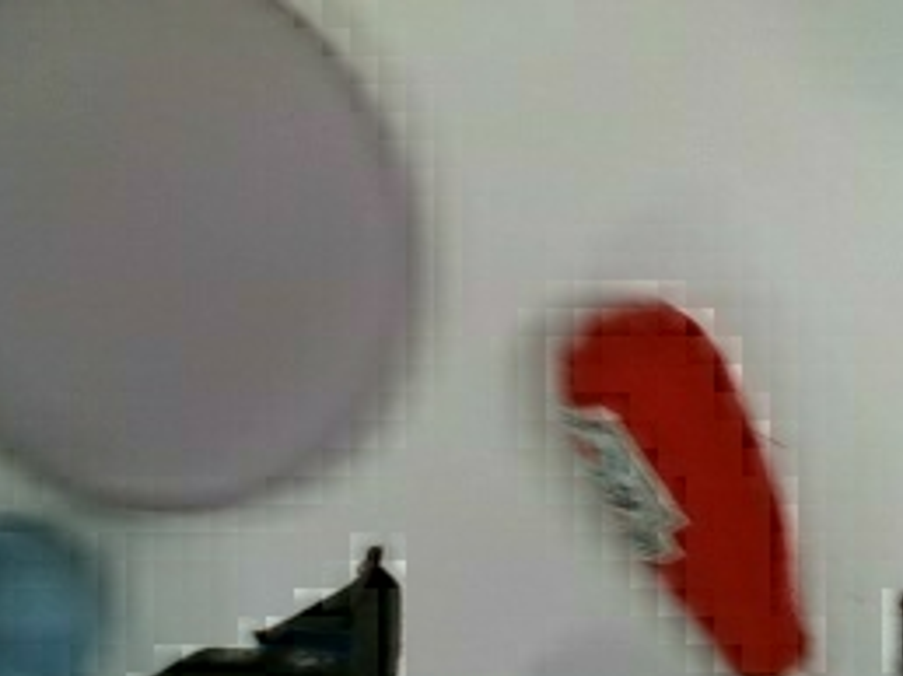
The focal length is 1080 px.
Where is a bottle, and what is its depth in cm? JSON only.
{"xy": [691, 502], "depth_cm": 43.7}
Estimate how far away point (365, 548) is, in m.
0.445
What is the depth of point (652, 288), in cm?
45.2
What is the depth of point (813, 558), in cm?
45.6
